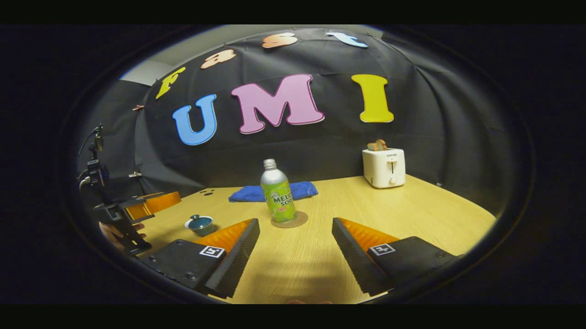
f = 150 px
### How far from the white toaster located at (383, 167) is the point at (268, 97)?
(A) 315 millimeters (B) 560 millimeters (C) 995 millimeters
B

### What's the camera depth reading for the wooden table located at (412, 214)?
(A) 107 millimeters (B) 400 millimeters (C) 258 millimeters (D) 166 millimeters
C

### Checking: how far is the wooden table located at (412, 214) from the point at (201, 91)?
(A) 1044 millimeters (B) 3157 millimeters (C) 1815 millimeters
A

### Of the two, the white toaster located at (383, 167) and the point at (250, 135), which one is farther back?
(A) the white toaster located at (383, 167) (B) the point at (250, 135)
B

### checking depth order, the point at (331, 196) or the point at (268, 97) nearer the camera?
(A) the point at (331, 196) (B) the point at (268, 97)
A

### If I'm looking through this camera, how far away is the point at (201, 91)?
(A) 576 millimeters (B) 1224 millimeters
A

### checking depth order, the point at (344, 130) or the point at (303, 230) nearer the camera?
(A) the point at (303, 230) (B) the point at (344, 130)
A

